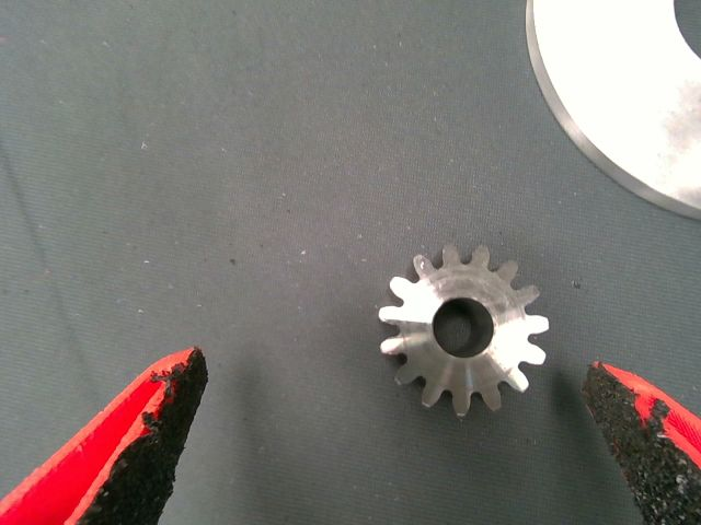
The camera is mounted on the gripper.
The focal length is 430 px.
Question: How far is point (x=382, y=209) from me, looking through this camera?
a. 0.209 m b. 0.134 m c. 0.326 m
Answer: b.

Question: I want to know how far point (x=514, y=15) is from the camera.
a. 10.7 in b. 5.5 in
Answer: b.

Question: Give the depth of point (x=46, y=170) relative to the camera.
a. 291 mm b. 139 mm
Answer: b.

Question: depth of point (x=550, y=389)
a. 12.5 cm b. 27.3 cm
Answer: a.

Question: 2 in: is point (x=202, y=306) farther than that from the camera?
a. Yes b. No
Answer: a.

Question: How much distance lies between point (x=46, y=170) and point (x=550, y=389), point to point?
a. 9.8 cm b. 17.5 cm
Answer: b.

